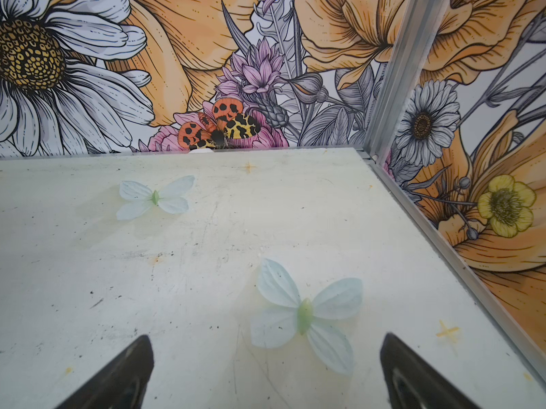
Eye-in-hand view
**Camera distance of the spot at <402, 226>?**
29.3 cm, roughly.

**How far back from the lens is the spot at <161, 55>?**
The camera is 35.0 cm from the spot at <161, 55>.

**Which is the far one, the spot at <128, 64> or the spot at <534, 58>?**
My answer is the spot at <128, 64>.

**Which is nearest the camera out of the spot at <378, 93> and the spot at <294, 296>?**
The spot at <294, 296> is nearer.

